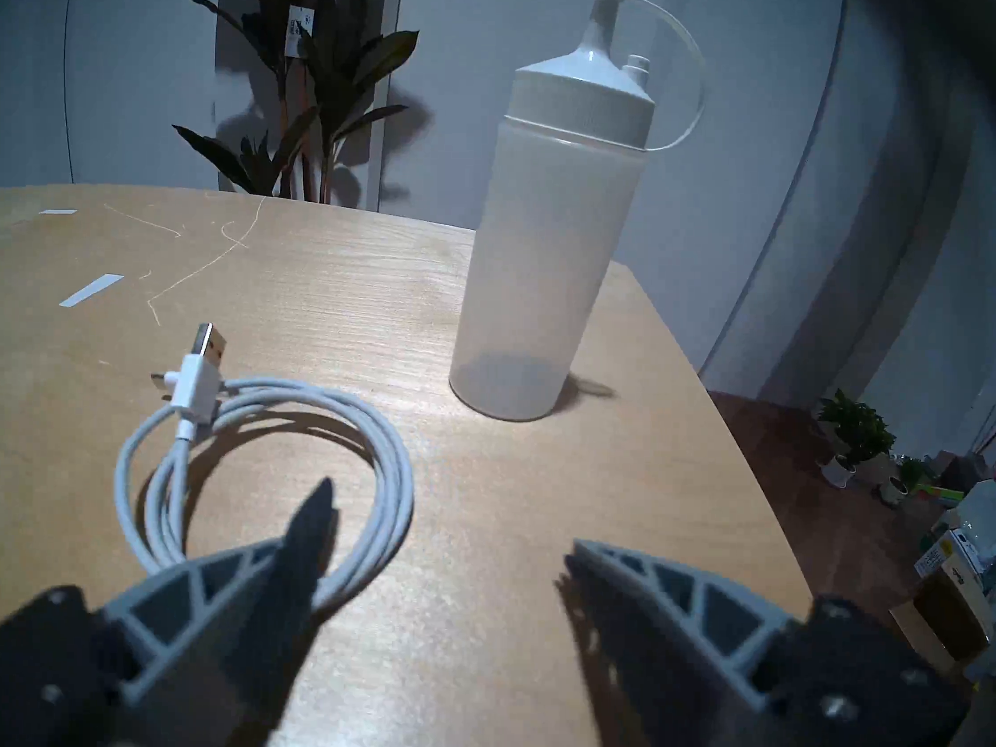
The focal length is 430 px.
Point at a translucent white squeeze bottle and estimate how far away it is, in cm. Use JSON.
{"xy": [572, 150], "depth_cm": 11.9}
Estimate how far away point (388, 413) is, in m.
0.177
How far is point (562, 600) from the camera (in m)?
0.124
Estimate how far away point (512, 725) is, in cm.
9.6
